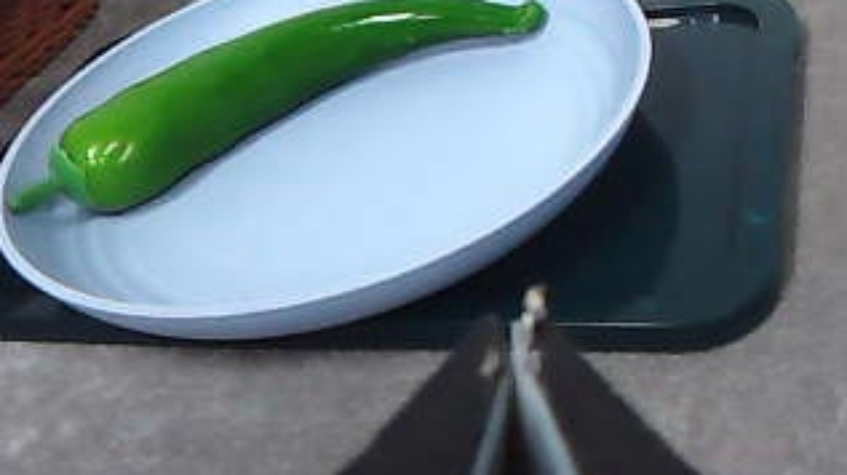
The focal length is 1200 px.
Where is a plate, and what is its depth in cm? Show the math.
Location: (404, 180)
Edge pixels: (4, 250), (648, 35)
Size in the image = √((648 − 4)² + (250 − 35)²) = 679 px
Real size ≈ 18.8 cm
Distance = focal length × real size ÷ size in the image = 1200 × 18.8 ÷ 679 = 33.2 cm
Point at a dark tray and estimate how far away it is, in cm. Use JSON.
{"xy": [666, 260], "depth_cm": 30.9}
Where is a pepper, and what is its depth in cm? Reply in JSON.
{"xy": [180, 118], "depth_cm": 36.8}
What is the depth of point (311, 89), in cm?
39.9
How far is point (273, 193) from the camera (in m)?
0.365
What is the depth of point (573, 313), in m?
0.300
